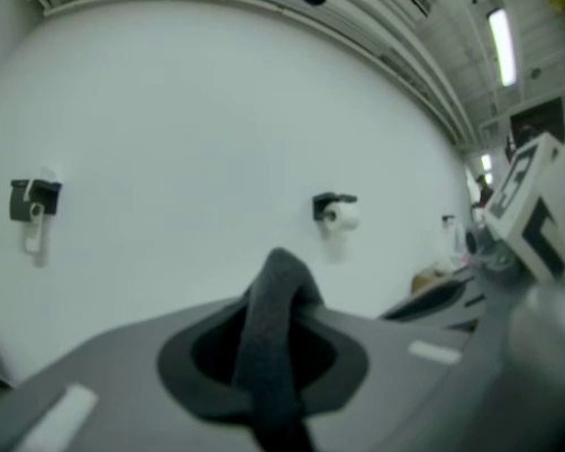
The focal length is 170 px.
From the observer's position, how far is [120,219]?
368 millimetres

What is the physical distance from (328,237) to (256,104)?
0.63m

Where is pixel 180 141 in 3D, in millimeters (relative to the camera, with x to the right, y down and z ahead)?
(-335, -284, 457)

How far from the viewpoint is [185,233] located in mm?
460

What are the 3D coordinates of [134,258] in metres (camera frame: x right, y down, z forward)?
(-0.432, 0.105, 0.384)

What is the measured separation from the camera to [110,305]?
33.5 cm

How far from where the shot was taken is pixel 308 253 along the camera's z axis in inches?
25.84

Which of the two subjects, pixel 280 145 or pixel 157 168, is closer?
pixel 157 168

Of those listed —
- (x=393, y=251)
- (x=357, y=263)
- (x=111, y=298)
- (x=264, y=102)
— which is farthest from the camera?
(x=393, y=251)

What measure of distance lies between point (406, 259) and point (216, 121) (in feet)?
4.29

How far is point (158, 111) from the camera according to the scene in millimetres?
419

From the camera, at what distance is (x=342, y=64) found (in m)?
0.93

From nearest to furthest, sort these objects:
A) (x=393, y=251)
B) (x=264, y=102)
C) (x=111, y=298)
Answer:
1. (x=111, y=298)
2. (x=264, y=102)
3. (x=393, y=251)

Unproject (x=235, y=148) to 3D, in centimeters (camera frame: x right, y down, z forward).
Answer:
(-16.2, -27.4, 54.5)

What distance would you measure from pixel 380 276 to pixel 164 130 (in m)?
1.18

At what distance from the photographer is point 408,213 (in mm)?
1062

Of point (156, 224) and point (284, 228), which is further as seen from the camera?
point (284, 228)

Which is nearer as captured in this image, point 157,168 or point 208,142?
point 157,168

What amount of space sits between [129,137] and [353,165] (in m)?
0.97

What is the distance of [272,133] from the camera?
0.62 meters

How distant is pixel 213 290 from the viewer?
490 mm

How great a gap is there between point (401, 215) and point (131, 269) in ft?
4.53

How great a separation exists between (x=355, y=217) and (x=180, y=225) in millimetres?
595
